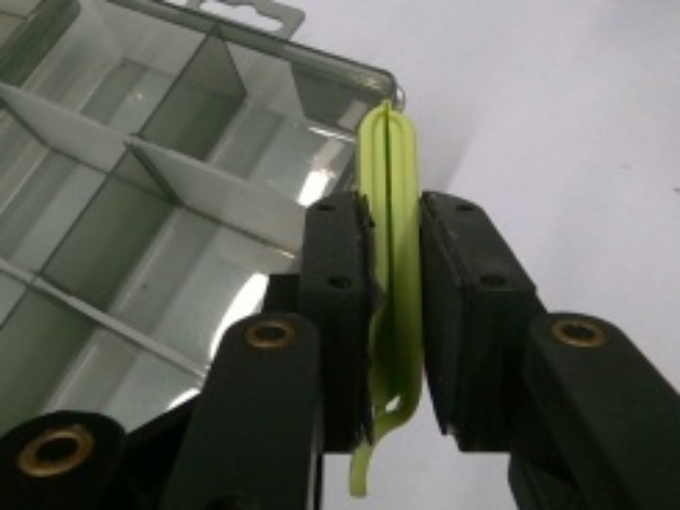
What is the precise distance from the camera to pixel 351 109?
0.195m

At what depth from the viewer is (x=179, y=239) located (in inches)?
8.15

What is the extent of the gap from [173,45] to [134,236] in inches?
2.82

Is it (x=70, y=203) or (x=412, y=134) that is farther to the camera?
(x=70, y=203)

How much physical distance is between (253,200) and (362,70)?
0.164ft

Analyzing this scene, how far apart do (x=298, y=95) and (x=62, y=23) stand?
0.302 feet

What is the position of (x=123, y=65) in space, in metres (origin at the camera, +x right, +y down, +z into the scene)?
(-0.087, -0.077, 0.242)

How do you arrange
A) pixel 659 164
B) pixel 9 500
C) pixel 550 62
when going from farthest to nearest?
pixel 550 62, pixel 659 164, pixel 9 500

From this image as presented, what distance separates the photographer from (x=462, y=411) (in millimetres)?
82

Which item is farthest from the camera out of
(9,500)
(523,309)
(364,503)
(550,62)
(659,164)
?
(550,62)

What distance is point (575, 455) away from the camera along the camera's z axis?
60 mm

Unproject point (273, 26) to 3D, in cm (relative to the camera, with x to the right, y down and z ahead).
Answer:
(-2.2, -7.6, 20.0)

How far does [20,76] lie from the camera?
21.1 centimetres

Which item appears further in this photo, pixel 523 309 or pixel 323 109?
pixel 323 109

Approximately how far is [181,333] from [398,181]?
121mm

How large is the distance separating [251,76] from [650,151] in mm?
138

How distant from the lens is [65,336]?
0.609ft

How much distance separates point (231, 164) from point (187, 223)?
26mm

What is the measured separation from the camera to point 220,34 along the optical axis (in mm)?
194

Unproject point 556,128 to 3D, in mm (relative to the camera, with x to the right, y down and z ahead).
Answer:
(75, -44, 207)

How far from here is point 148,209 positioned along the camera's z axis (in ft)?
0.651

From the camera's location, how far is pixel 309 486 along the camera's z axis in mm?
53

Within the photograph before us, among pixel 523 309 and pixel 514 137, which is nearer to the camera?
pixel 523 309
